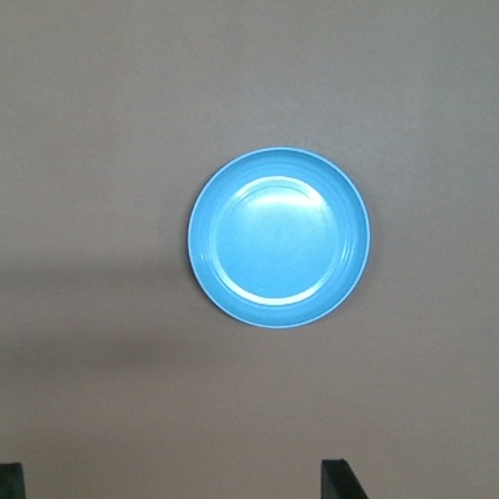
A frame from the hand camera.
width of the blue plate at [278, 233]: 19.8 cm.
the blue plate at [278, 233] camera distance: 56.9 cm.
